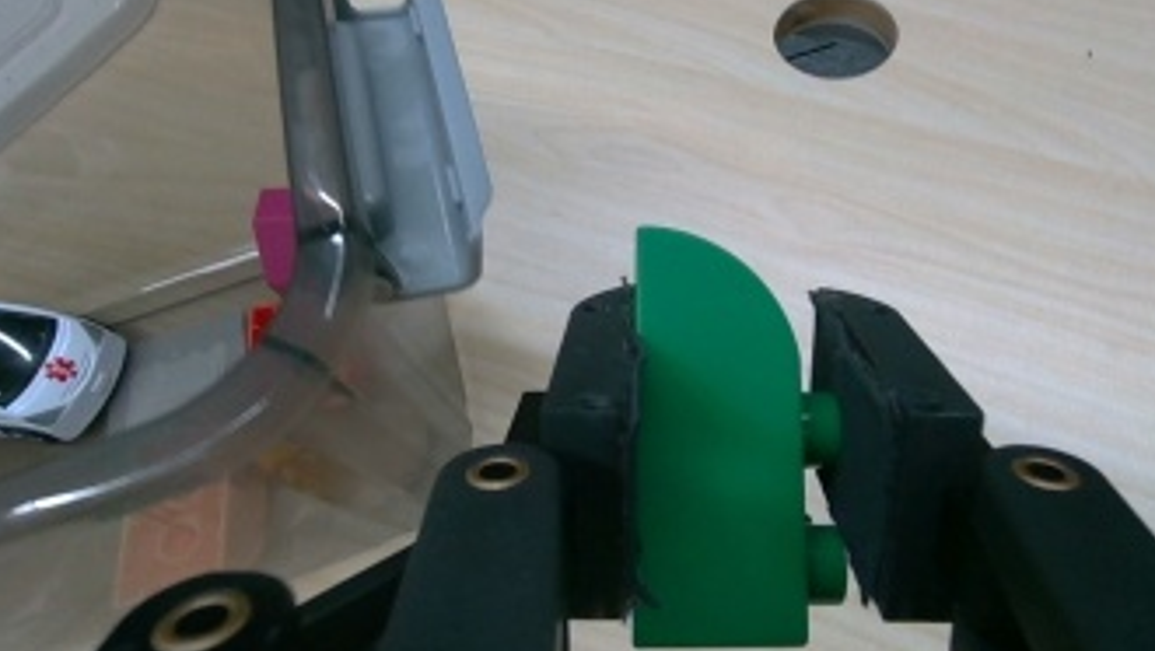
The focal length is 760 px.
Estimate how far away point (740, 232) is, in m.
0.27
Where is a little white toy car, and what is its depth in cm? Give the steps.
Pixel: (22, 362)
Opposite edges: (16, 437), (26, 308)
Size in the image = √((26 − 16)² + (437 − 308)²) = 129 px
Physical size ≈ 4.2 cm
Distance from the camera = focal length × physical size / size in the image = 760 × 4.2 / 129 = 24.7 cm
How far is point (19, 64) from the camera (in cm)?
21.4
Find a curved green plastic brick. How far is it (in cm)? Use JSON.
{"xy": [719, 456], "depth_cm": 8.5}
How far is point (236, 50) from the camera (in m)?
0.23
